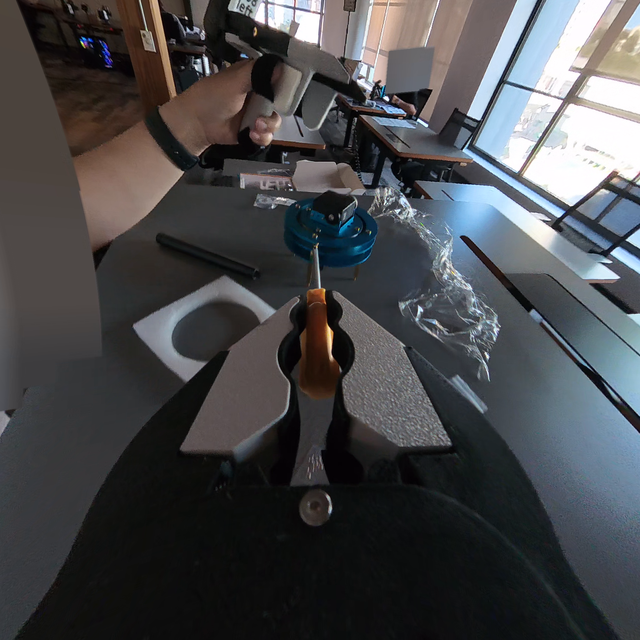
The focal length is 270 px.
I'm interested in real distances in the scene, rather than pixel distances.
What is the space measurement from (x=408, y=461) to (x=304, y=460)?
18.3 centimetres

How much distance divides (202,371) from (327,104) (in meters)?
0.356

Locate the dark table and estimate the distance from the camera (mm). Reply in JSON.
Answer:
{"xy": [519, 398], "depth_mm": 290}

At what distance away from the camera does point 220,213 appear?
0.460m

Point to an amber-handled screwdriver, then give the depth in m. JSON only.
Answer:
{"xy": [317, 349], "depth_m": 0.122}

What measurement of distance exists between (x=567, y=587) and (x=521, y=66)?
18.267 feet

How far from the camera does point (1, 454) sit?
198 millimetres

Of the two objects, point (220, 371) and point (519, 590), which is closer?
point (519, 590)

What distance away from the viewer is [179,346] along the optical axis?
10.90 inches

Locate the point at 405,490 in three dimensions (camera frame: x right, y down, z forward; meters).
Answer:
(0.017, 0.033, 0.053)

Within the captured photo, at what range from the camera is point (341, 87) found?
29.6 cm

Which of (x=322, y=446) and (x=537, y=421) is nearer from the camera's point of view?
(x=322, y=446)

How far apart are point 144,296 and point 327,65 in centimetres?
30.6

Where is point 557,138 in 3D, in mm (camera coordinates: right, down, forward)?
(2823, -2164, 3196)

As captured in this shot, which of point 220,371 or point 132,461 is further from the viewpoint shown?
point 220,371

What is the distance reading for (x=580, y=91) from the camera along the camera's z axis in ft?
9.666

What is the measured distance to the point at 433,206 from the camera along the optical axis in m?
0.600

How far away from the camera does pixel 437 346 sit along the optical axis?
1.063ft

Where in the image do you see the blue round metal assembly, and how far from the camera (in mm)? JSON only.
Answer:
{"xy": [330, 237], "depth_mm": 316}

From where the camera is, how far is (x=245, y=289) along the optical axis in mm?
326
